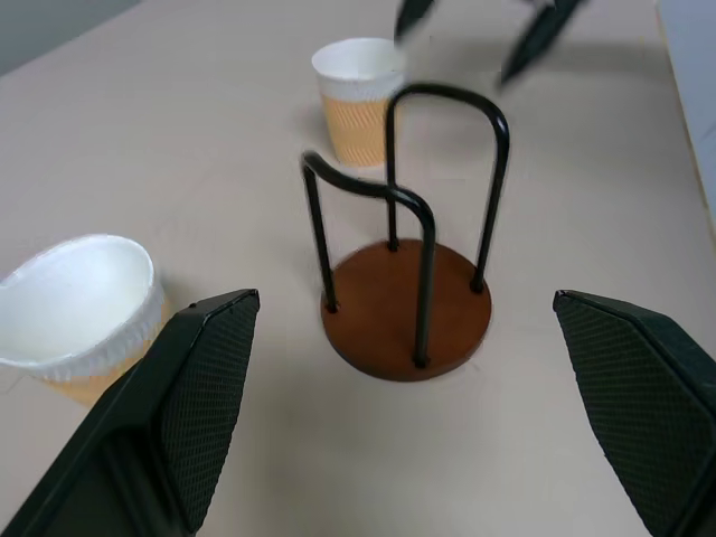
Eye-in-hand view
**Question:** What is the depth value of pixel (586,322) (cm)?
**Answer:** 9.1 cm or so.

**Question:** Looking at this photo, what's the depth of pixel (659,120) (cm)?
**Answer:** Pixel (659,120) sits about 37.7 cm away.

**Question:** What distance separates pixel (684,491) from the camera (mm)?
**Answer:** About 63 mm.

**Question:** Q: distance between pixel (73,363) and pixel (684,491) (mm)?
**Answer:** approx 193 mm

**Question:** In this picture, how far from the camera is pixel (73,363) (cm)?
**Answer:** 17.2 cm or so.

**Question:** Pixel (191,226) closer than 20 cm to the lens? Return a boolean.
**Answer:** False

